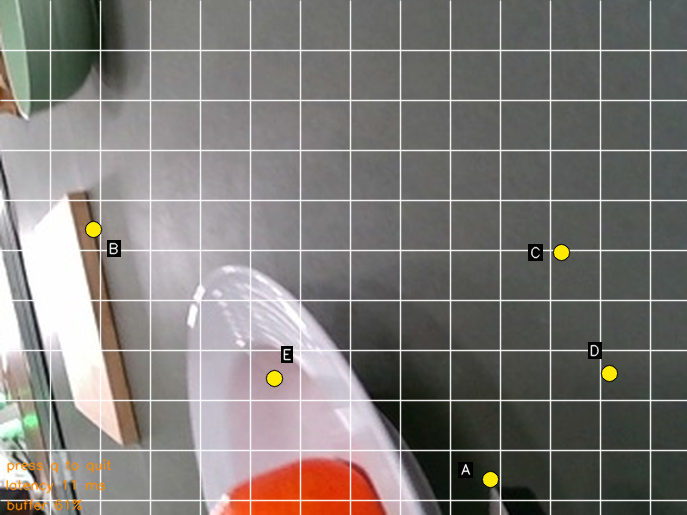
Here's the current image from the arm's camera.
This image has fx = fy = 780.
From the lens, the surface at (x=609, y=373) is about 18.1 cm away.
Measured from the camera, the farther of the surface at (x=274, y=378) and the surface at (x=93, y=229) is the surface at (x=93, y=229).
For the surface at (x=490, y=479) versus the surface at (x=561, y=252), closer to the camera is the surface at (x=561, y=252).
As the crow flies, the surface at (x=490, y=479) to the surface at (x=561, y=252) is 8.0 cm.
